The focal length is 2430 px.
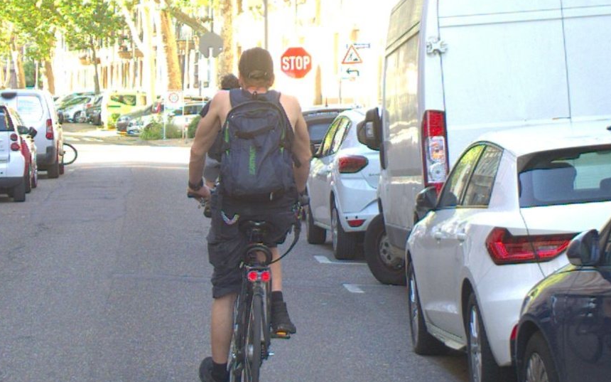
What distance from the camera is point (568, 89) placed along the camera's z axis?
16.5 meters

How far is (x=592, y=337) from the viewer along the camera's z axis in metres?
9.95

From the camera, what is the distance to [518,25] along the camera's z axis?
54.1ft

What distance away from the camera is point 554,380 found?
1044 cm
